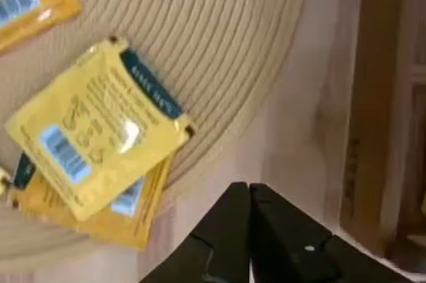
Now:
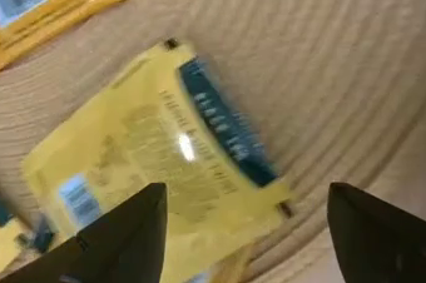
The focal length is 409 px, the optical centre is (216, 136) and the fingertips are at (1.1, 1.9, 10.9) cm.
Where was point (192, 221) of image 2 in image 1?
[132, 145]
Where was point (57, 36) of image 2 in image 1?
[30, 38]
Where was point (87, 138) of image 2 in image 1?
[59, 99]
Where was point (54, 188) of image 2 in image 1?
[35, 137]
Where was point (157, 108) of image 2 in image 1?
[108, 77]
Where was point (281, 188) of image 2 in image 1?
[186, 118]
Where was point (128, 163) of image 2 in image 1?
[89, 113]
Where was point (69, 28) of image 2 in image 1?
[39, 32]
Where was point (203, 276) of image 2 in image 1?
[141, 181]
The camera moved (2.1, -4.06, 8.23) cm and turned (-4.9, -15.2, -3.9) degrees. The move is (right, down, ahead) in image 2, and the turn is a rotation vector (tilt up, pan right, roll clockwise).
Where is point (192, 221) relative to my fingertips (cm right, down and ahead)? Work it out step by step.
Same point in image 1: (132, 145)
Lens distortion: small
With the camera's turn undone = (132, 145) rotated by (4.9, 15.2, 3.9) degrees = (242, 108)
Disparity in y = 108 − 221 = -113 px
Pixels from centre = 108 − 136 = -28 px
Depth = (focal length × move down − pixels from centre × move ahead) ÷ disparity = (409 × (-4.06) − (-28) × 8.23) ÷ (-113) = (-1660.54 − (-230.44)) ÷ (-113) = -1430.1 ÷ (-113) = 12.7 cm
Right of the camera = (x − centre x) × depth ÷ focal length = (192 − 216) × 12.7 ÷ 409 = -0.7 cm
Down from the camera = (y − centre y) × depth ÷ focal length = (221 − 136) × 12.7 ÷ 409 = 2.6 cm
Offset = (right, down, depth) − fingertips = (-0.7, 2.6, 12.7) − (1.1, 1.9, 10.9) = (-1.8, 0.7, 1.8) cm
Between the fingers? maybe
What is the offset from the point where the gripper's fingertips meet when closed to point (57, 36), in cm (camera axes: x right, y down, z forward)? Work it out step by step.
Same point in image 1: (30, 38)
Lens distortion: small
With the camera's turn undone = (30, 38) rotated by (4.9, 15.2, 3.9) degrees = (154, 1)
Disparity in x = 154 − 57 = 97 px
Pixels from centre = 154 − 216 = -62 px
Depth = (focal length × move right − pixels from centre × move ahead) ÷ disparity = (409 × 2.1 − (-62) × 8.23) ÷ 97 = (858.9 − (-510.26)) ÷ 97 = 1369.16 ÷ 97 = 14.1 cm
Right of the camera = (x − centre x) × depth ÷ focal length = (57 − 216) × 14.1 ÷ 409 = -5.5 cm
Down from the camera = (y − centre y) × depth ÷ focal length = (36 − 136) × 14.1 ÷ 409 = -3.4 cm
Offset = (right, down, depth) − fingertips = (-5.5, -3.4, 14.1) − (1.1, 1.9, 10.9) = (-6.6, -5.3, 3.2) cm
Between the fingers? no
